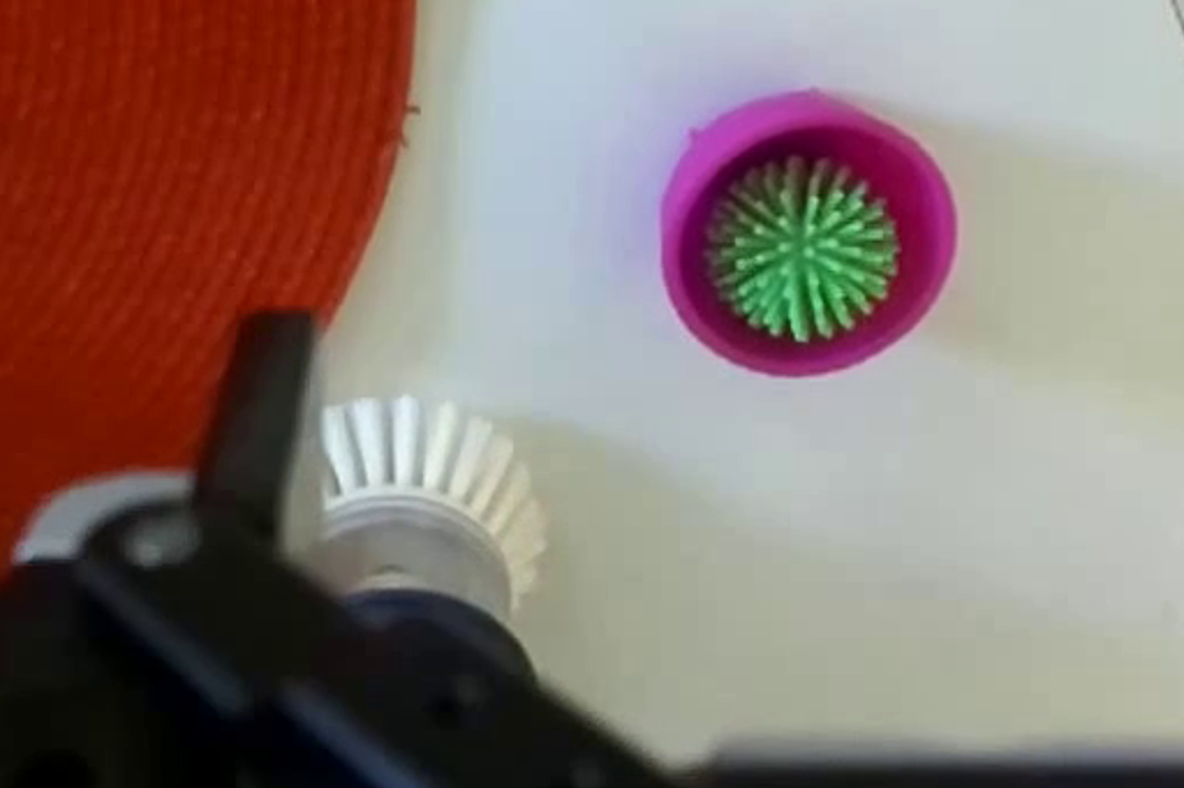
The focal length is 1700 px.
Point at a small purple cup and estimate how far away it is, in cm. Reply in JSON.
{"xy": [792, 125], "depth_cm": 34.5}
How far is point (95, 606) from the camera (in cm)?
11.0
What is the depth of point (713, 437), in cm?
40.9
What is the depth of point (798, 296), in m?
0.358
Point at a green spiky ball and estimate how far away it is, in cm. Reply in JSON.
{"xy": [801, 236], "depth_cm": 35.5}
